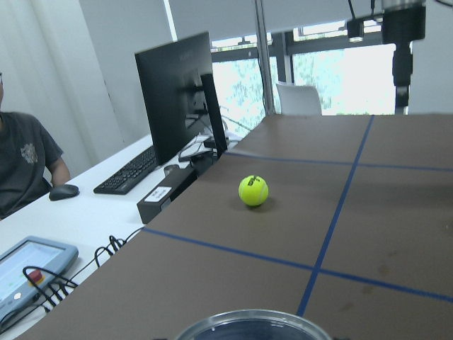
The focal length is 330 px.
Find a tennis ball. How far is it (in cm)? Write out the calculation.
Pixel: (253, 190)
Opposite edges: (253, 175), (253, 205)
Size in the image = 205 - 175 = 30 px
True size ≈ 6.9 cm
Depth = focal length × true size / size in the image = 330 × 6.9 / 30 = 75.9 cm
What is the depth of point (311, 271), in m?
0.55
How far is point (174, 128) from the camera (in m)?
1.03
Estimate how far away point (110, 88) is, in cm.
218.3
